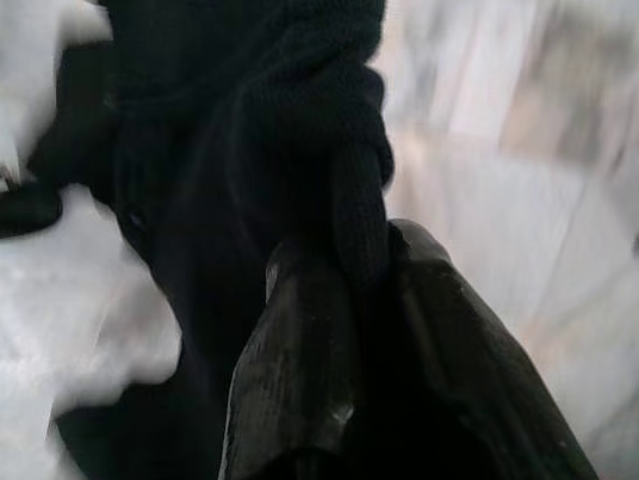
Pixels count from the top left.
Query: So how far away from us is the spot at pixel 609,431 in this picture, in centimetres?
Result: 102.5
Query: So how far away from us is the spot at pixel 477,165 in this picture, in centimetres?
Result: 86.9
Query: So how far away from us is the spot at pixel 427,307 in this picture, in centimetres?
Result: 6.4
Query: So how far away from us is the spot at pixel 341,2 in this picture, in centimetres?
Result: 8.2
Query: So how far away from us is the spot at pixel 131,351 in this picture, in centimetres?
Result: 73.1
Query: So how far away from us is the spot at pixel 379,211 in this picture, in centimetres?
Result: 7.5
